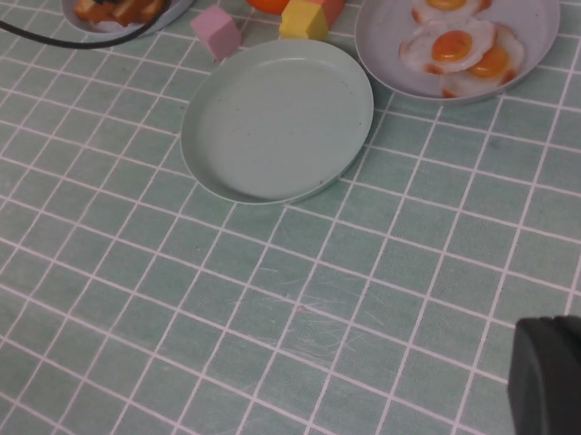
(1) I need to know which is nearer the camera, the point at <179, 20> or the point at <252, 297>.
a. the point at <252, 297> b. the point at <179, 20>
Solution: a
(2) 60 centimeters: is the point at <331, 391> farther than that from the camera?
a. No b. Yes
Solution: a
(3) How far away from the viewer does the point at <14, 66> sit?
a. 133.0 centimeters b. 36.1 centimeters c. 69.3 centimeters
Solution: c
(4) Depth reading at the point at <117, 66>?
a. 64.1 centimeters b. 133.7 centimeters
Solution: a
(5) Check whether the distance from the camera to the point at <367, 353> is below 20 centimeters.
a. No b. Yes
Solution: a
